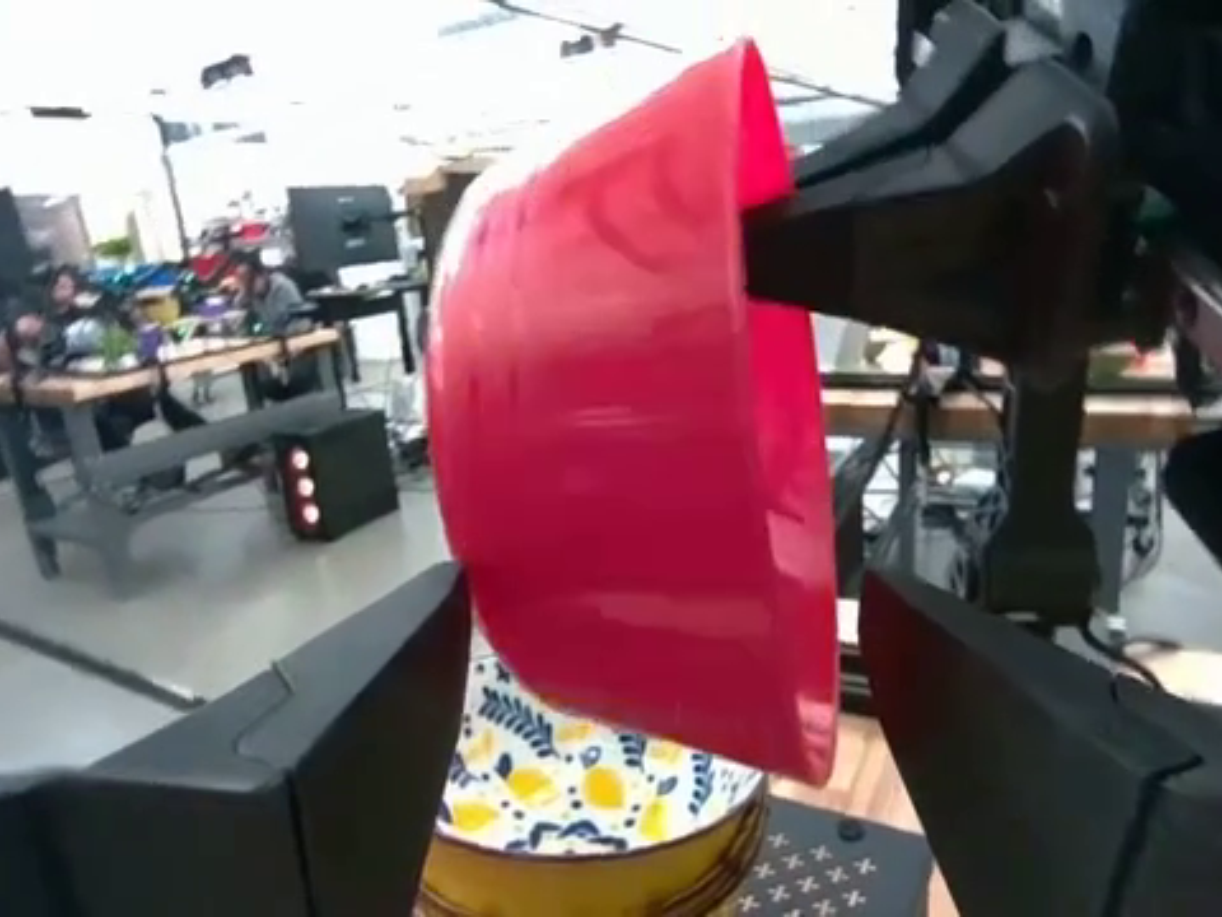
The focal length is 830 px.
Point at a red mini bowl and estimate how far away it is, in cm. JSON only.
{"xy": [619, 380], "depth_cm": 9.9}
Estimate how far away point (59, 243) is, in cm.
372.5
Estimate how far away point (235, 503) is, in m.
4.06
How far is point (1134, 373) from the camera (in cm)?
165.9
